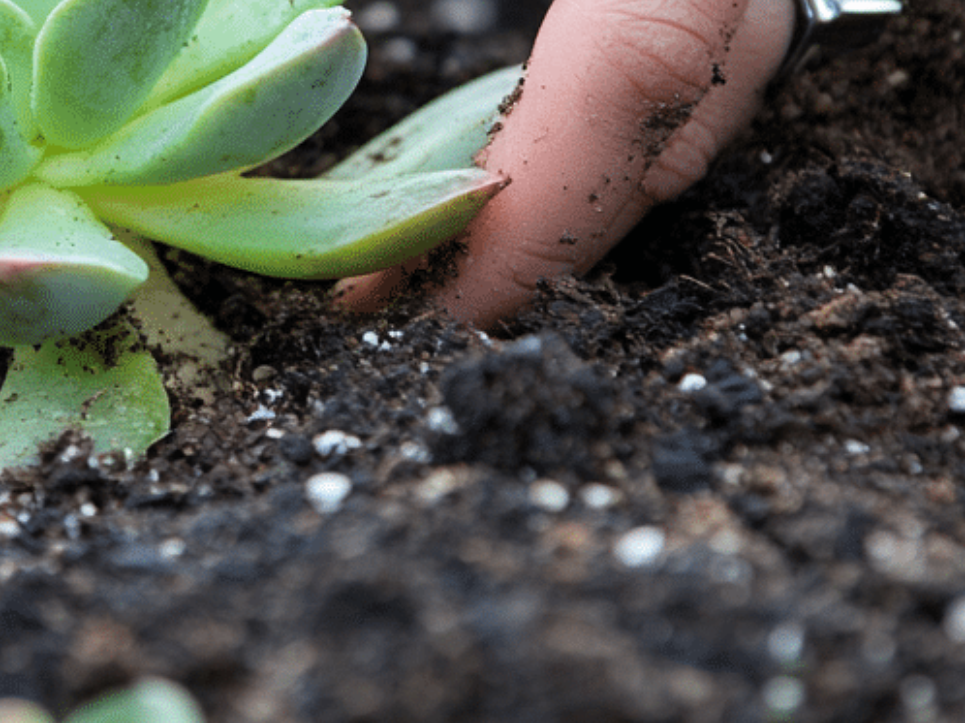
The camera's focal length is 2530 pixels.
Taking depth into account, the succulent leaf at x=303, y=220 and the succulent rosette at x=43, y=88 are 3 cm apart.
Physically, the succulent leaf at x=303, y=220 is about 4 cm in length.
